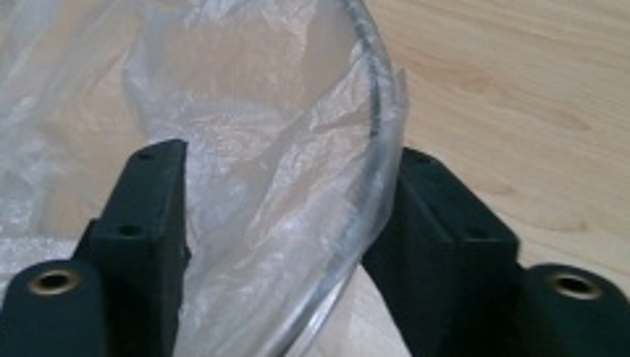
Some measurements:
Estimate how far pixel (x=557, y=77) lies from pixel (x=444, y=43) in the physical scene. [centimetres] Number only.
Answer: 6.4
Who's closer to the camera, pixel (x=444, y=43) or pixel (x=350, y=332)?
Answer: pixel (x=350, y=332)
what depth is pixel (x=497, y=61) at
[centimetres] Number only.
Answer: 34.2
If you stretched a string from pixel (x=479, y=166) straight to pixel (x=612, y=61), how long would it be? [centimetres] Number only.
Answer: 11.1
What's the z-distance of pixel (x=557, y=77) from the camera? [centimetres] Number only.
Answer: 33.2
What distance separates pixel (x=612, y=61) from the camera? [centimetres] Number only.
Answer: 33.8
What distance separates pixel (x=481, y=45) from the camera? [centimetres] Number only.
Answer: 35.1
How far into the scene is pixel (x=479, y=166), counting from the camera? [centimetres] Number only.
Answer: 29.4
